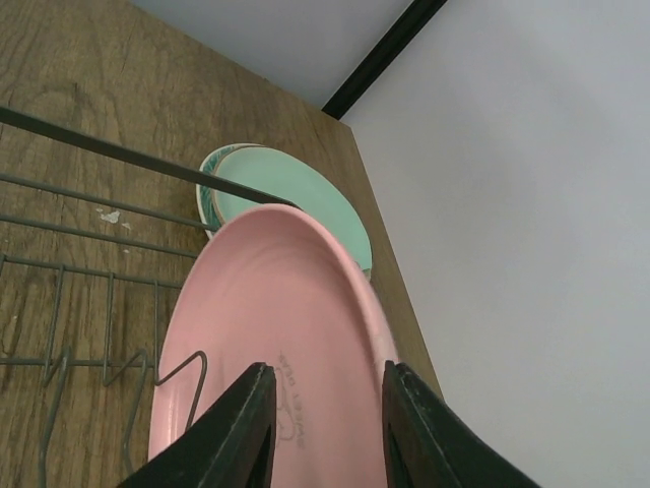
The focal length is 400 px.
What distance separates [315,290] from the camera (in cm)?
16.8

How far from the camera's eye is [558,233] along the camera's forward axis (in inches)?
16.22

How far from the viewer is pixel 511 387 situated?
0.410 m

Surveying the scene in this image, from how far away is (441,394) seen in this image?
461 millimetres

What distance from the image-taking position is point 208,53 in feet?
1.820

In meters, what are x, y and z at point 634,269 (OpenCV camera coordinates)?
(0.281, 0.023, 0.354)

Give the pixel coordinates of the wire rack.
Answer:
(102,275)

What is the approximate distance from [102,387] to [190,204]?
18.3 centimetres

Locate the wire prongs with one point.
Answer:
[202,372]

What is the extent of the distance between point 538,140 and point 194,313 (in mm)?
420

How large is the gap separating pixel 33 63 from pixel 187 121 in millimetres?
143

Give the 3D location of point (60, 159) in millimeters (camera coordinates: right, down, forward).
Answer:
(-210, -68, 314)

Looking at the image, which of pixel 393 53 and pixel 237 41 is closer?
pixel 237 41

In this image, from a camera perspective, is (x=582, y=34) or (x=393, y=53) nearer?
(x=582, y=34)

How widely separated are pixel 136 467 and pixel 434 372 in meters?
0.347

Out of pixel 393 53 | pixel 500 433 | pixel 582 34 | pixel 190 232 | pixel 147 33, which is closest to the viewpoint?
pixel 190 232

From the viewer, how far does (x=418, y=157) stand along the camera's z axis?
23.08 inches

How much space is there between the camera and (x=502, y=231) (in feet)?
1.507

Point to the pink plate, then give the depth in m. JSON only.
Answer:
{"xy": [274, 305], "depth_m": 0.192}

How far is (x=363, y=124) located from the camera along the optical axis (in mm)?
709
